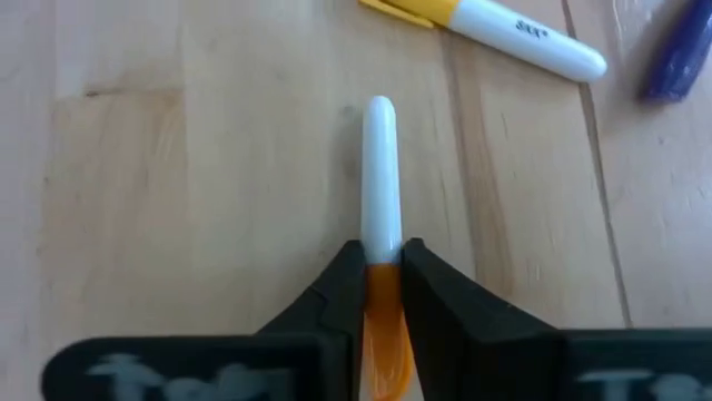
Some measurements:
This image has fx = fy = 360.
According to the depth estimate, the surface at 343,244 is 111 mm from the camera.
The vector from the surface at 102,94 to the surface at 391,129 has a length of 95 mm.
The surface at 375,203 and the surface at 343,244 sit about 17 mm from each other.
